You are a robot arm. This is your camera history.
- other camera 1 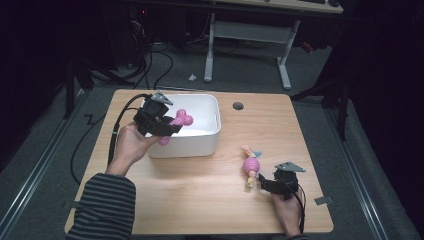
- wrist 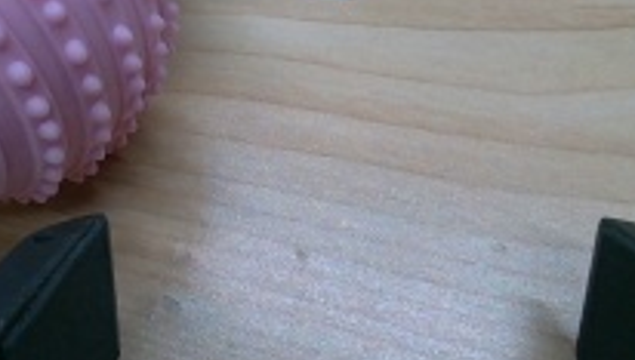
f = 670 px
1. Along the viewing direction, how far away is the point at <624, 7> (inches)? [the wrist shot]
approximately 5.6 inches
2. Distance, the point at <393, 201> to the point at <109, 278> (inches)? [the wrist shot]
approximately 2.0 inches
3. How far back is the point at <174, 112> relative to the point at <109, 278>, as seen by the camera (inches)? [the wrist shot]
approximately 1.4 inches
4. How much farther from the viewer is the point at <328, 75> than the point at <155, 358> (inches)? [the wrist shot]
approximately 1.2 inches
